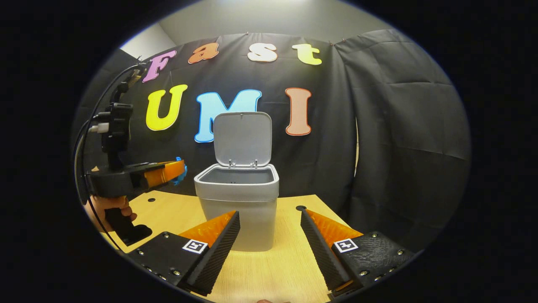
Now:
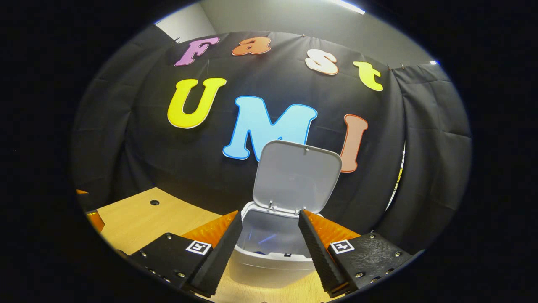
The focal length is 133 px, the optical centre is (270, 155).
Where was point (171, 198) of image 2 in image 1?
[164, 194]
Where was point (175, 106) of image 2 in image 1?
[151, 115]
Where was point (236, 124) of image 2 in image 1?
[201, 116]
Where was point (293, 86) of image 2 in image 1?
[239, 78]
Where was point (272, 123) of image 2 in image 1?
[227, 108]
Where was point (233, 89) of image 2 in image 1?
[193, 91]
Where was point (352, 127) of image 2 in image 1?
[295, 97]
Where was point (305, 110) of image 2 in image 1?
[251, 92]
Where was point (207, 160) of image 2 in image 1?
[185, 150]
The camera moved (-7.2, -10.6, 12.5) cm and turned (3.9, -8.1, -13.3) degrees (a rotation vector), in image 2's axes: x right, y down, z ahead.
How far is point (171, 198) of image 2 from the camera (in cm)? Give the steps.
Same point in image 1: (164, 194)
Lens distortion: too large to triangulate
Depth by eye ≈ 56.4 cm
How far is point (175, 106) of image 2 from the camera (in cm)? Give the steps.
Same point in image 1: (151, 115)
Lens distortion: too large to triangulate
Depth by eye ≈ 49.7 cm
